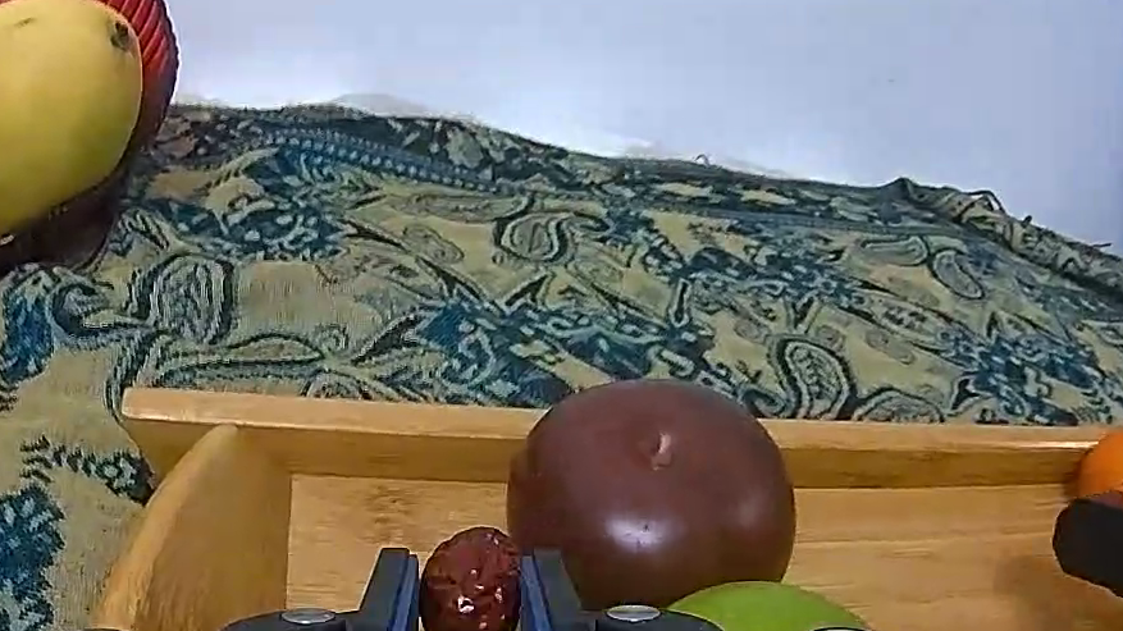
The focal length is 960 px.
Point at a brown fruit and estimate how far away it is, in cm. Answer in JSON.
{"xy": [660, 495], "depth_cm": 18.9}
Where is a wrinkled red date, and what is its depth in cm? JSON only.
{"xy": [475, 571], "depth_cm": 13.9}
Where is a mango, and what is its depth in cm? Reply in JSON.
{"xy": [33, 103], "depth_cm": 28.5}
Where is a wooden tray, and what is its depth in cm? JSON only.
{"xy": [923, 525], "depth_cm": 25.1}
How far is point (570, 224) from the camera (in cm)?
40.6
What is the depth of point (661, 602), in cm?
18.6
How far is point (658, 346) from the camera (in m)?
0.327
